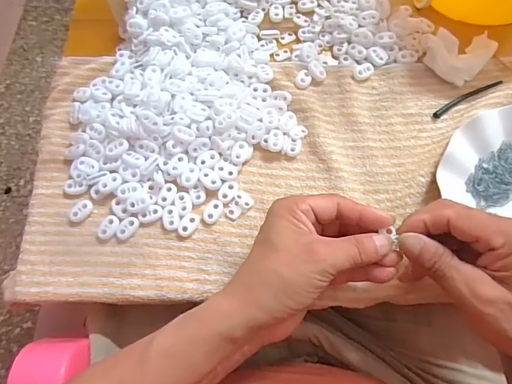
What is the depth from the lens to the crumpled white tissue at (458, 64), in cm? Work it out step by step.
Edges: (486, 32), (443, 80)
Physical size across the view ≈ 6.7 cm
Size in pixels = √((486 - 443)² + (80 - 32)²) = 64 px
Focal length ≈ 380 px
Depth = focal length × physical size / size in pixels = 380 × 6.7 / 64 = 39.8 cm
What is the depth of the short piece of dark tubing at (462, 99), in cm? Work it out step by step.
Edges: (432, 118), (500, 80)
Physical size across the view ≈ 8.1 cm
Size in pixels = √((500 - 432)² + (118 - 80)²) = 78 px
Depth = focal length × physical size / size in pixels = 380 × 8.1 / 78 = 39.5 cm
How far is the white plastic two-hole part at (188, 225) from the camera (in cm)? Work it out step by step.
Edges: (197, 214), (179, 236)
Physical size across the view ≈ 2.5 cm
Size in pixels = √((197 - 179)² + (236 - 214)²) = 28 px
Depth = focal length × physical size / size in pixels = 380 × 2.5 / 28 = 33.9 cm
